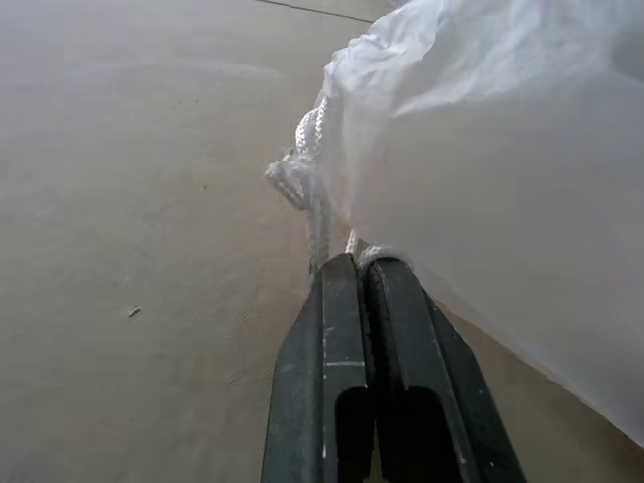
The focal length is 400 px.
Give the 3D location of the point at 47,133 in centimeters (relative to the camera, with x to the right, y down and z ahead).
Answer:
(-11.1, -4.4, 15.5)

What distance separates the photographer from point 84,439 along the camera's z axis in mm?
86

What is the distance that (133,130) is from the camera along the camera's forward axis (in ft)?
0.551

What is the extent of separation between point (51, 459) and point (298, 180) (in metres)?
0.084

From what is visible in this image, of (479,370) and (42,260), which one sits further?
(42,260)

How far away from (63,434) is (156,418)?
0.019 meters

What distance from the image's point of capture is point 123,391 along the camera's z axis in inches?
3.69

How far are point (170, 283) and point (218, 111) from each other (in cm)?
10.6

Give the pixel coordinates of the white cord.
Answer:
(313, 196)

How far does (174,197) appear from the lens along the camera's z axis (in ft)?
0.474

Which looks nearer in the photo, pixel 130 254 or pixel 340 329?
pixel 340 329

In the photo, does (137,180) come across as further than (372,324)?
Yes

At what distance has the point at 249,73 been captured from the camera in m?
0.221

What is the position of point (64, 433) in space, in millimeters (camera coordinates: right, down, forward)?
(-57, 42, 86)

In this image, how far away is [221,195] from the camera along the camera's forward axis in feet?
0.492

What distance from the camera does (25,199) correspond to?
0.130 metres

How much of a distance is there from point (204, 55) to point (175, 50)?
0.053 ft

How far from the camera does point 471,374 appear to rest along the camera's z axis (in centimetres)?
6.1
